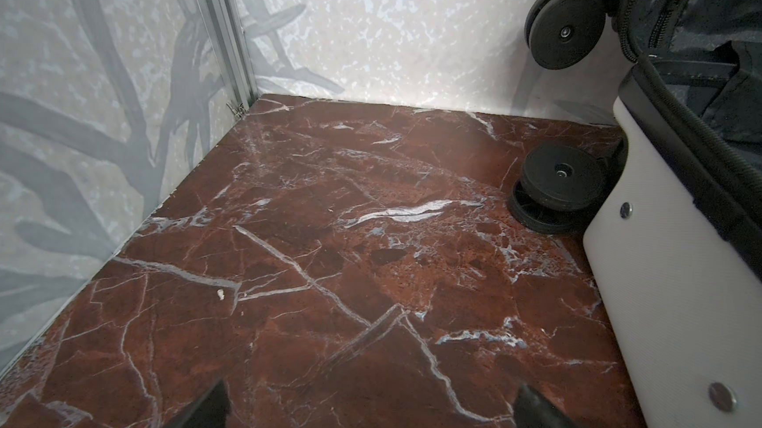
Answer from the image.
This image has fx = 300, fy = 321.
Q: To put the wheel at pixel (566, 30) at the image centre by turning the camera, should the camera turn right or left?
a. left b. right
A: b.
Q: Would lifting the wheel straight up in the picture leave it on the left side of the image?
a. yes b. no
A: b.
